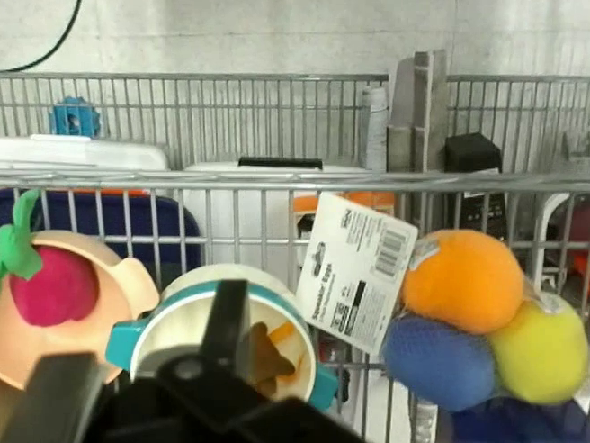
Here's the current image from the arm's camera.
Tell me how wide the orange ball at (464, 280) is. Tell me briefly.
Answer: Just about 8.1 cm.
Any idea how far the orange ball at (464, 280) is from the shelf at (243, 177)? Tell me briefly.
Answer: 17.7 cm or so.
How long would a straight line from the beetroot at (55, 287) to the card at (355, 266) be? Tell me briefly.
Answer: The distance is about 20.3 cm.
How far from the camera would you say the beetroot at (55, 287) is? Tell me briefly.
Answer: Roughly 43.5 cm.
